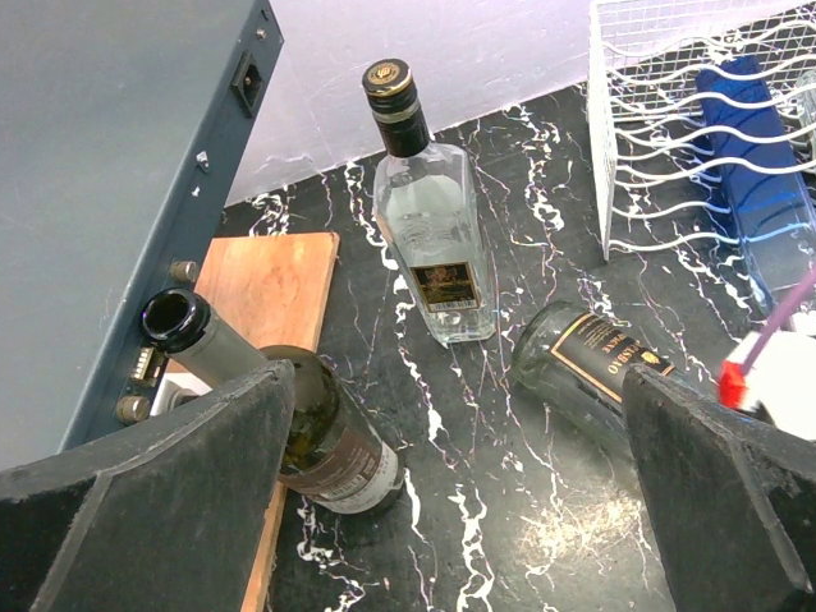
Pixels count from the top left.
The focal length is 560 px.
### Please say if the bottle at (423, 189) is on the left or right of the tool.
left

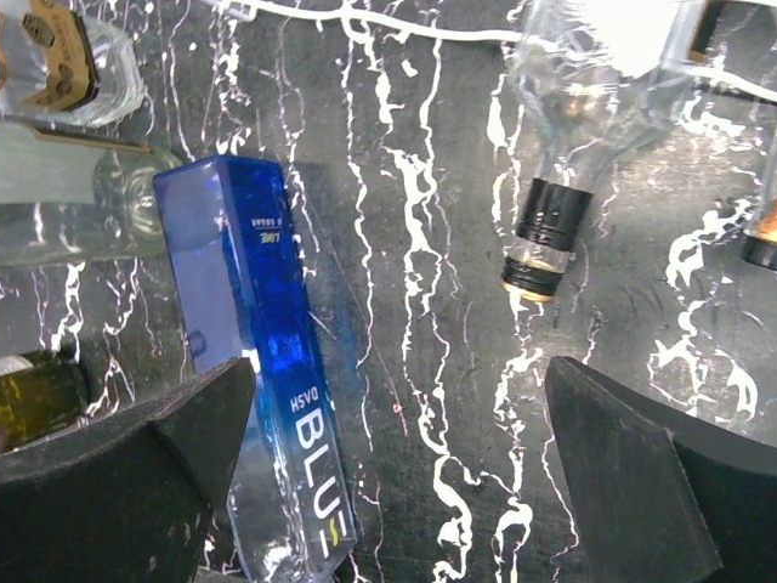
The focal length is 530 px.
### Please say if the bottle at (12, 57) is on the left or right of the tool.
left

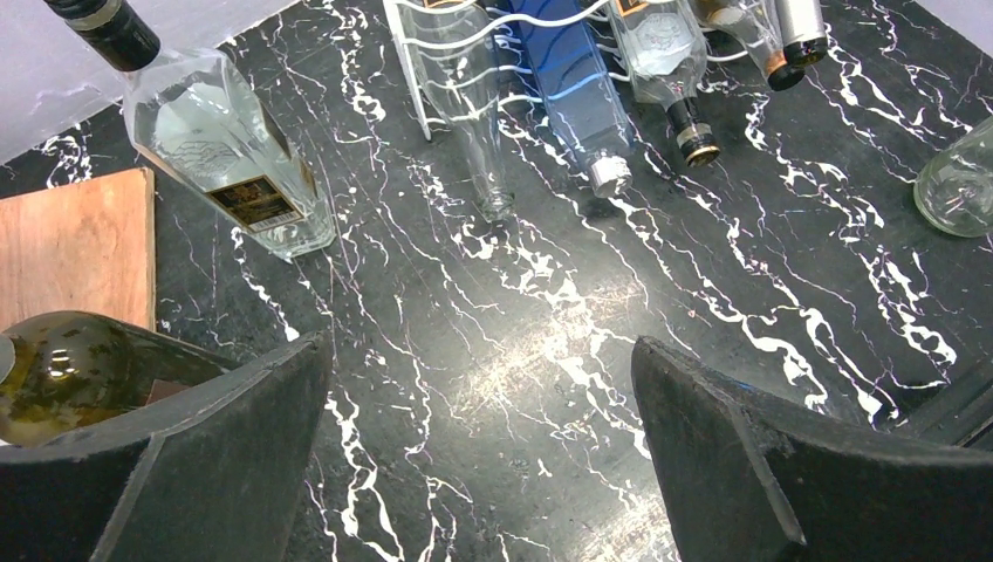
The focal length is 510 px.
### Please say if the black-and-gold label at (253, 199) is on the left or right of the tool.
left

